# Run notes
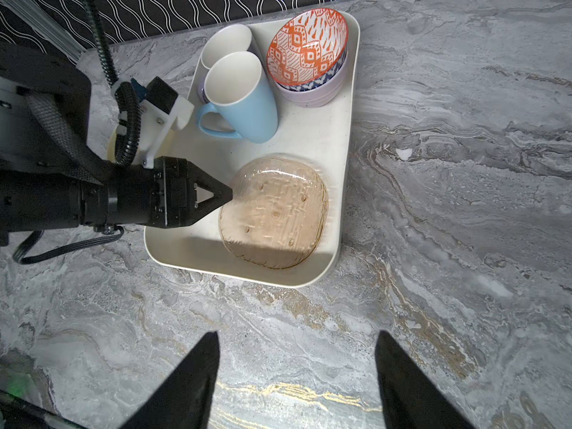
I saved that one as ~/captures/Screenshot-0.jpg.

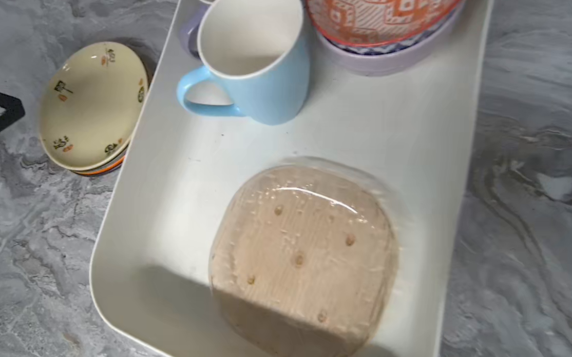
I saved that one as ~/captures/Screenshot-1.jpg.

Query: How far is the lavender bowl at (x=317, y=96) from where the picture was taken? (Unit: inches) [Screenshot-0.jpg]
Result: 13.0 inches
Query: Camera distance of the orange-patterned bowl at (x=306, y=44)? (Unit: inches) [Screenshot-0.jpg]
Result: 14.3 inches
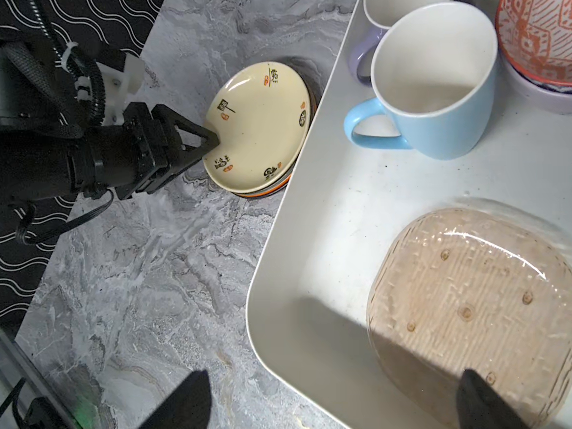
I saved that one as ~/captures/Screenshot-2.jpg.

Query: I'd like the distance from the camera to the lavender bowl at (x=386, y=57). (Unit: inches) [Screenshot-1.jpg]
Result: 10.9 inches
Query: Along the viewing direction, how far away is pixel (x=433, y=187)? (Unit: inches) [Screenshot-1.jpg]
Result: 11.9 inches
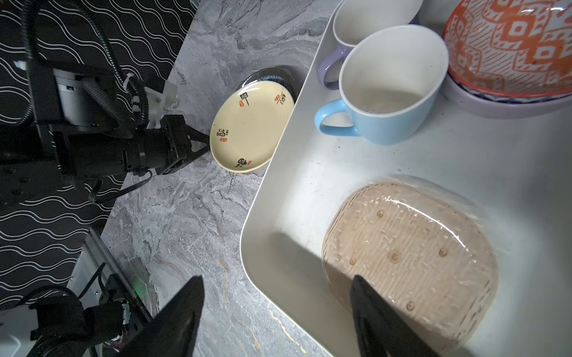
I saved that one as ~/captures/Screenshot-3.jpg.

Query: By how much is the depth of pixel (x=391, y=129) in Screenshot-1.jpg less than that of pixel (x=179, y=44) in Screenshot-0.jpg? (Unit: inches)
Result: 8.9 inches
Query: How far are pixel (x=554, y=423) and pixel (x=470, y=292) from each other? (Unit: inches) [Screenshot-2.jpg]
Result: 3.7 inches
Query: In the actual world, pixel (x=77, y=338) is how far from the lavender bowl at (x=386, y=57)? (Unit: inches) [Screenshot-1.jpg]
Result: 15.0 inches
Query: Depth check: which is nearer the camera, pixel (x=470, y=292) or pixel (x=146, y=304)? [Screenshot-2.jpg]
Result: Pixel (x=470, y=292)
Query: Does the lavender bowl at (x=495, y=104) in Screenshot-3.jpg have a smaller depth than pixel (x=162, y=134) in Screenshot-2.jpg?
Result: Yes
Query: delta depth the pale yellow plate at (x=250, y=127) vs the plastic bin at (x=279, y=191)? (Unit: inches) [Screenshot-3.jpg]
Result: 3.5 inches
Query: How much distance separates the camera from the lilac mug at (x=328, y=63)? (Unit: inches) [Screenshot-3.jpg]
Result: 9.5 inches
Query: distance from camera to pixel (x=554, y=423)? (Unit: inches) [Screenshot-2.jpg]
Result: 8.1 inches
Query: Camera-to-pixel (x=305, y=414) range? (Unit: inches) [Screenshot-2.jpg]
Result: 12.3 inches
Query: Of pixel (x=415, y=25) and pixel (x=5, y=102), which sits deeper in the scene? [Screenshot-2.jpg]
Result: Pixel (x=5, y=102)
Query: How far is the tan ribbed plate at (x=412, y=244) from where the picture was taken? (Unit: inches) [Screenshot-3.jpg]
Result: 8.7 inches
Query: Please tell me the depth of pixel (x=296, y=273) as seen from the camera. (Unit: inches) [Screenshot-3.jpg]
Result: 10.6 inches
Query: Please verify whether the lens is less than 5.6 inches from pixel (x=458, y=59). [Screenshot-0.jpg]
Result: No
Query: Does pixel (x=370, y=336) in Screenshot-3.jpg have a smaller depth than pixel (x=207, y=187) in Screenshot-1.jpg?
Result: Yes
